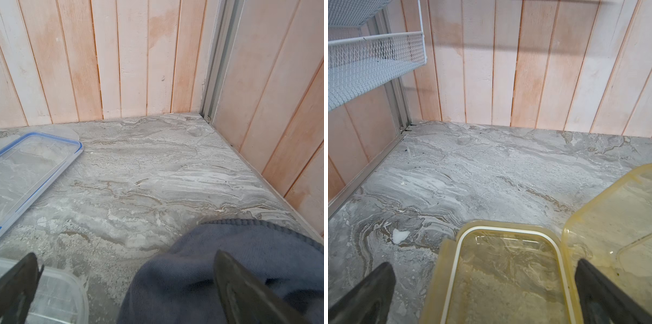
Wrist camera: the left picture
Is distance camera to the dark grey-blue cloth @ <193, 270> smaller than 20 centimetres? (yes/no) Yes
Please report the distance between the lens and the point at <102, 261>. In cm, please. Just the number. 19.3
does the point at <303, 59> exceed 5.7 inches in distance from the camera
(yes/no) Yes
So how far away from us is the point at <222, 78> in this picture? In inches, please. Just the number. 18.5
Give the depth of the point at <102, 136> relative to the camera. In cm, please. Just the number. 38.8
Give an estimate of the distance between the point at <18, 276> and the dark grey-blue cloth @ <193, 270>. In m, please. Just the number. 0.113
